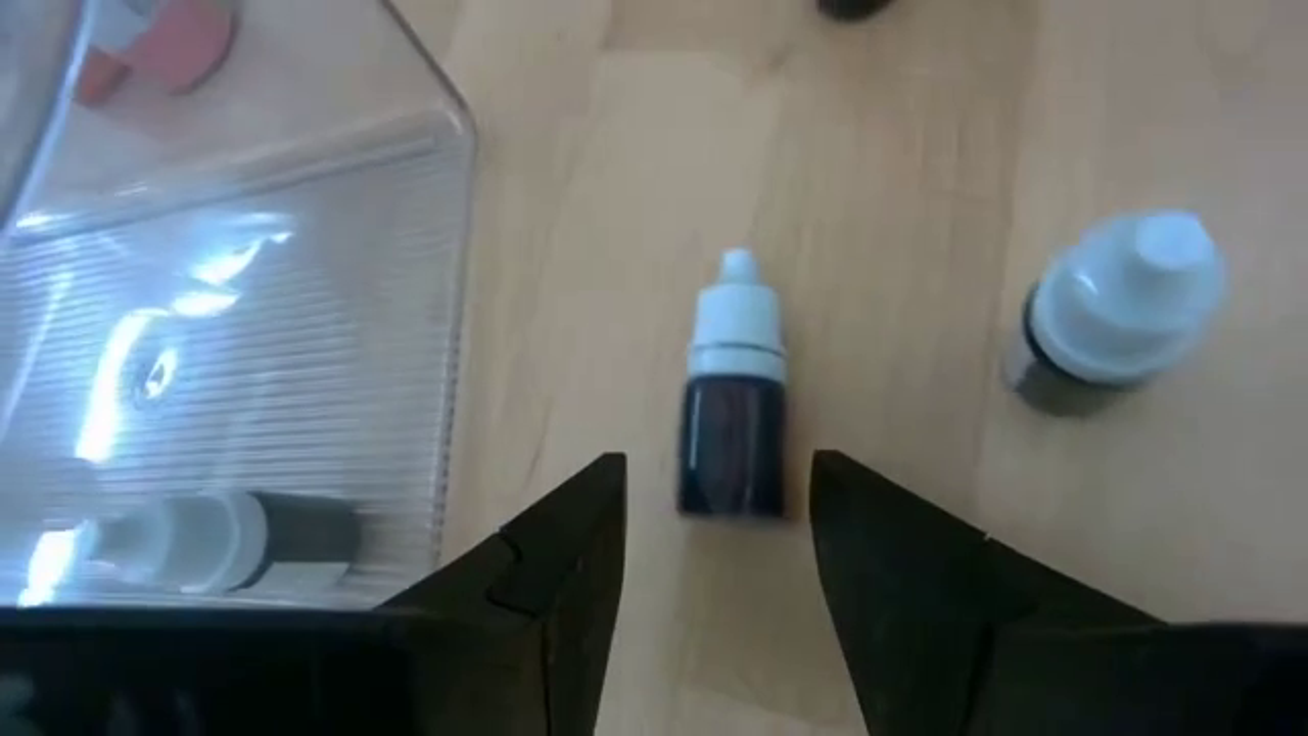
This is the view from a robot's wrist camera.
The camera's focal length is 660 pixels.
Measure how far the bottle near (732, 407) and the white cap near (738, 348) are from each other.
I'd say 1 centimetre.
What is the distance between the camera and the white cap near (738, 348)?
Depth: 11 centimetres.
Does a 3 centimetres opening suffice to grasp the white cap near (738, 348) across its width?
yes
